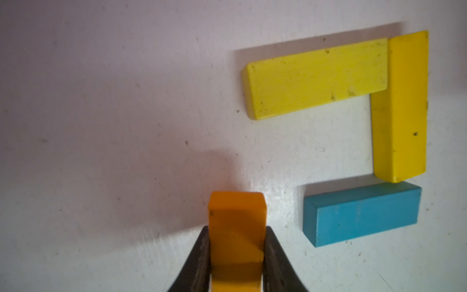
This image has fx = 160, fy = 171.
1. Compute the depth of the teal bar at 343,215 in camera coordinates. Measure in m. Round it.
I'd say 0.11 m.
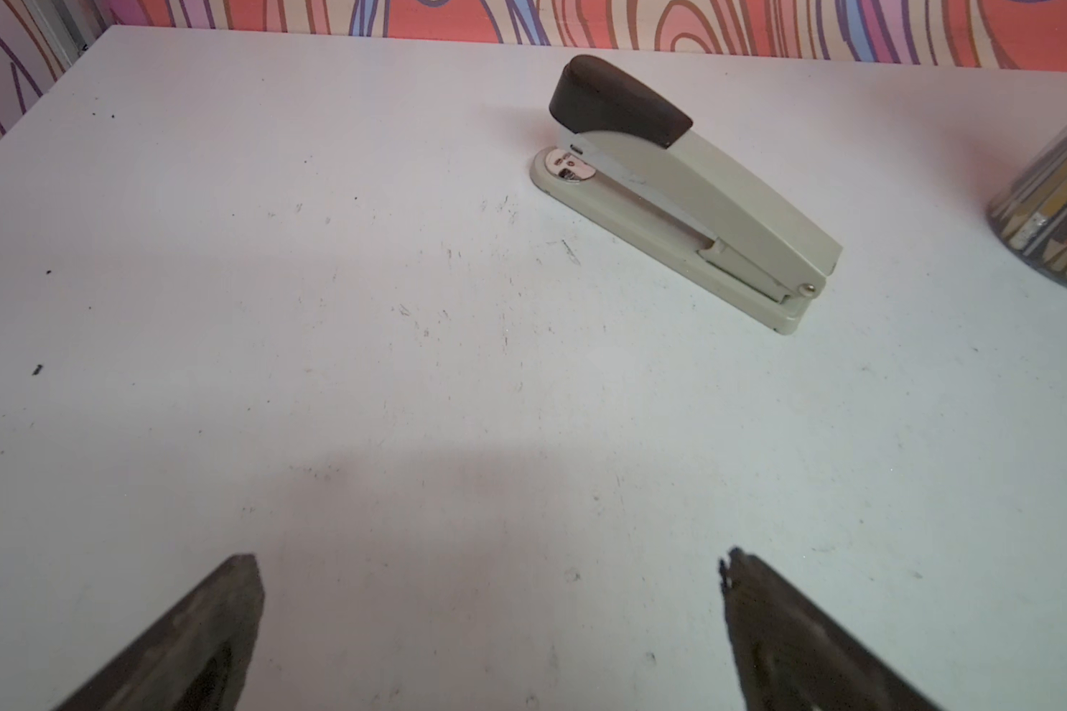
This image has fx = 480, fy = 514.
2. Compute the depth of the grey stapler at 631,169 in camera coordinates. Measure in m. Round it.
I'd say 0.22 m.
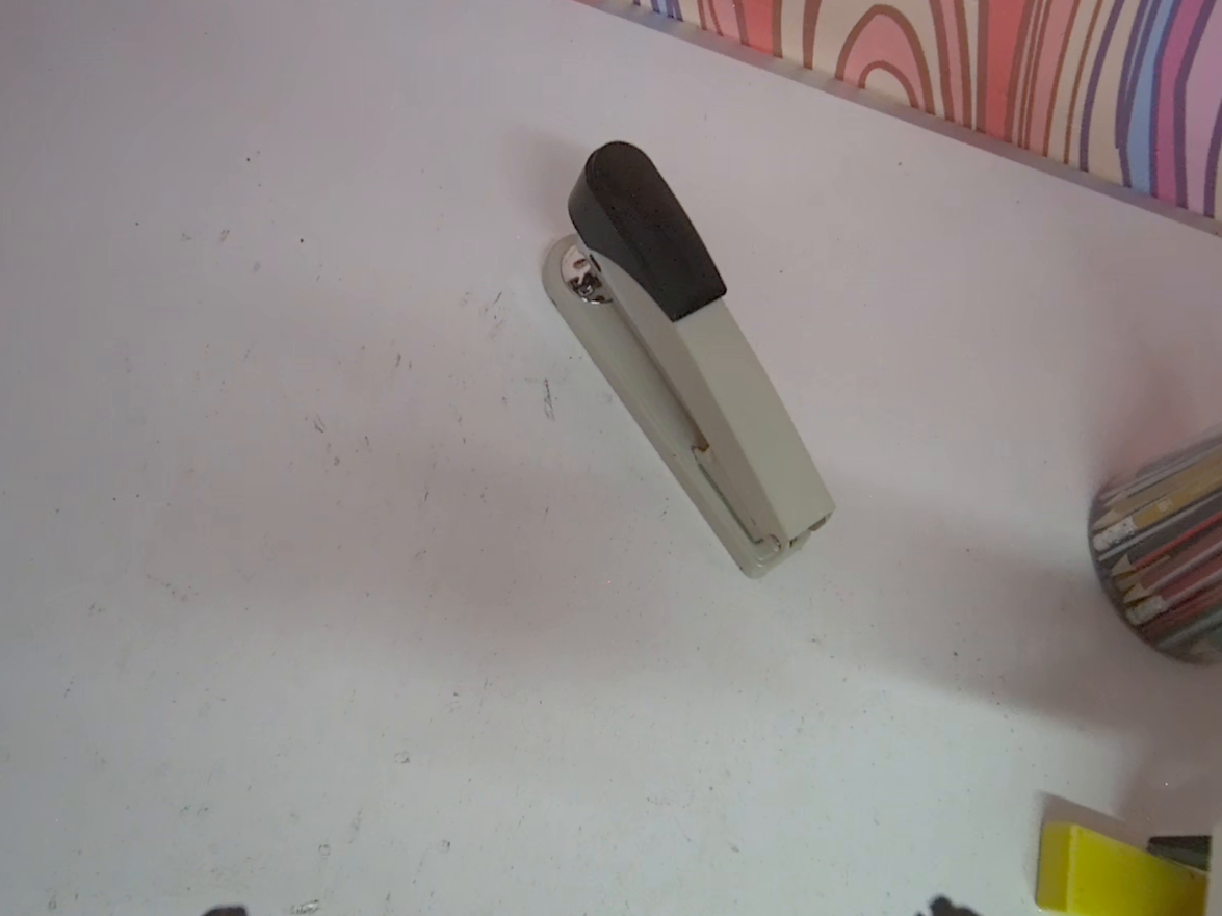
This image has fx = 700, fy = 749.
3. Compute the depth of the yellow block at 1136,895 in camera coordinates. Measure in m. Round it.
I'd say 0.24 m.
